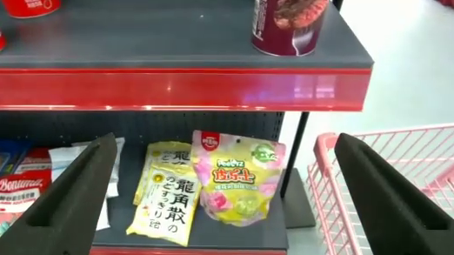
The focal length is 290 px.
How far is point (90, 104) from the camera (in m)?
0.296
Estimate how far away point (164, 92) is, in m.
0.289
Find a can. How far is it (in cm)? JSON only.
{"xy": [287, 15], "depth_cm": 25.5}
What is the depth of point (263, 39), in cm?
28.0
